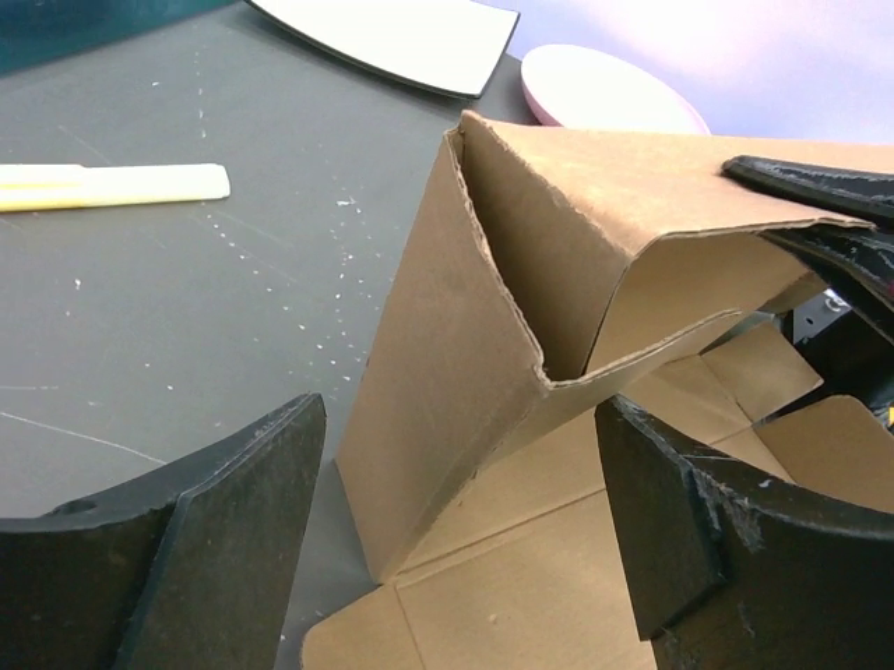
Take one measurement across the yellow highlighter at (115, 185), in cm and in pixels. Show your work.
Physical size: about 2.1 cm
Endpoints: (115, 168), (115, 206)
Size in pixels = 206 - 168 = 38 px
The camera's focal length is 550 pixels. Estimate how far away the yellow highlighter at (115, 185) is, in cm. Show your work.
Distance from the camera = focal length * physical size / size in pixels = 550 * 2.1 / 38 = 30.4 cm
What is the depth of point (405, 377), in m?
0.159
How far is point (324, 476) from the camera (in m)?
0.252
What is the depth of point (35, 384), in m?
0.237
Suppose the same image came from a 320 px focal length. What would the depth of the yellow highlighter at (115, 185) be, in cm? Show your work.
Distance from the camera = focal length * physical size / size in pixels = 320 * 2.1 / 38 = 17.7 cm
